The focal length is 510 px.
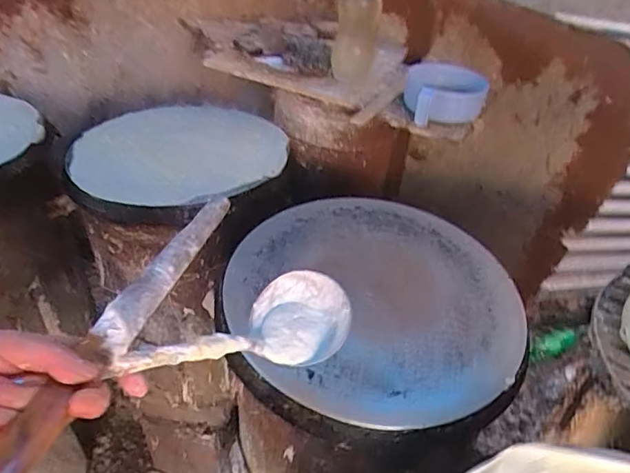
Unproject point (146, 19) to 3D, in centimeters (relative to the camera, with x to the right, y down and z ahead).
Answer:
(-41.5, -53.3, 126.6)

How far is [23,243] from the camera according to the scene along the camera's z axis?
3.009 ft

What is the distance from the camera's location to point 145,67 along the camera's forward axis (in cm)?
134.3

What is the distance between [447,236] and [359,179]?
429mm

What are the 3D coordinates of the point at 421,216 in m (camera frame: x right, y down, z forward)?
(0.158, -0.029, 0.761)

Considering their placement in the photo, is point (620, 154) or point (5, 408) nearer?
point (5, 408)

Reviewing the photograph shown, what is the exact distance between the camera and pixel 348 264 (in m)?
0.681

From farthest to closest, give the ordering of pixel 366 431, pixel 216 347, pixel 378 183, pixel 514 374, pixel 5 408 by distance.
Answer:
1. pixel 378 183
2. pixel 514 374
3. pixel 366 431
4. pixel 216 347
5. pixel 5 408

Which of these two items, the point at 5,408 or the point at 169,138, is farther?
the point at 169,138

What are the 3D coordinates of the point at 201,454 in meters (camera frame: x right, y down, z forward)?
(-0.254, 0.489, 1.154)

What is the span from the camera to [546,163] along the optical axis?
118.1 centimetres

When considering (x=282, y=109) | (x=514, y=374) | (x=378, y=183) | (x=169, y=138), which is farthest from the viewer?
(x=378, y=183)

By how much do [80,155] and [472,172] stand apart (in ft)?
2.964

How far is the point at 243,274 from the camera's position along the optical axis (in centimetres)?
65.4

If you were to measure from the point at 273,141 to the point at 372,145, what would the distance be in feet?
0.760

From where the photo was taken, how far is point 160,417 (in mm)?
1132

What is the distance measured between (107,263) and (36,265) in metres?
0.170

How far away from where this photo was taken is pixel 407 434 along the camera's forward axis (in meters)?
0.519

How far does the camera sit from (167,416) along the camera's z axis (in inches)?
43.78

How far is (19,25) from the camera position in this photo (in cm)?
114.0

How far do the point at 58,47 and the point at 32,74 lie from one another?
0.291ft

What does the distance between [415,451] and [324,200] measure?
1.228 ft

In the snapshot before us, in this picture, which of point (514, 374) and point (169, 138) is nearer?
point (514, 374)
